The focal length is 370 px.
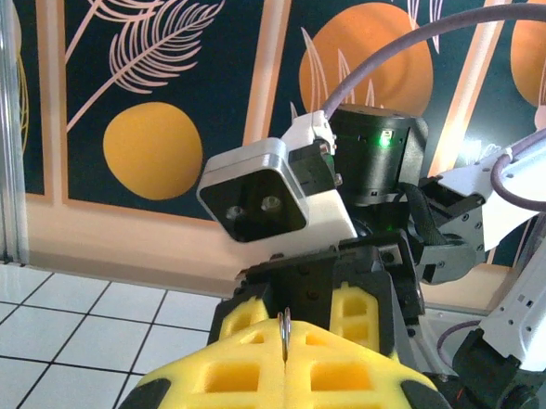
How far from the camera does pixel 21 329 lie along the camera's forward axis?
0.514 meters

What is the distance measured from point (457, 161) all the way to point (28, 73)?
768 mm

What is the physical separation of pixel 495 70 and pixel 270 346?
2.358 feet

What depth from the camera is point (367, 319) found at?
141 mm

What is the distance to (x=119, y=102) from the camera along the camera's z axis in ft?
2.073

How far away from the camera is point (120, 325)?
558 millimetres

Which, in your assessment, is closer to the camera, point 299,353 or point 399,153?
point 299,353

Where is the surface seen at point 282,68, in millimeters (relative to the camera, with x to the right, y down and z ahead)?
(17, -229, 618)

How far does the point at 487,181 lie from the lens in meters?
0.293

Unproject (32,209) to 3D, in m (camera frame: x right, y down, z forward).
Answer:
(-0.454, 0.009, 0.693)

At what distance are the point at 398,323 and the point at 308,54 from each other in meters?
0.556

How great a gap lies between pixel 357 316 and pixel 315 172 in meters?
0.063

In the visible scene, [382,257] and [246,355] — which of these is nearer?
[246,355]

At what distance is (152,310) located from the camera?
0.603m

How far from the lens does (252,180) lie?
0.158m

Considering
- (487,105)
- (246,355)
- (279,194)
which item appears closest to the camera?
(246,355)

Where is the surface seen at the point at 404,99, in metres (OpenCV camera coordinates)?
(0.230, -0.184, 0.639)

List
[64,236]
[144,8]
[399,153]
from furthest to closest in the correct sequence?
1. [64,236]
2. [144,8]
3. [399,153]

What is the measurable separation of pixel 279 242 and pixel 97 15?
0.579 meters

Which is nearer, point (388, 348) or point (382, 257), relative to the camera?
point (388, 348)

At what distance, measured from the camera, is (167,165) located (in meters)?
0.673

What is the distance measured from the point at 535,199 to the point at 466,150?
1.381 feet

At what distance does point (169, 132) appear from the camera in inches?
25.67
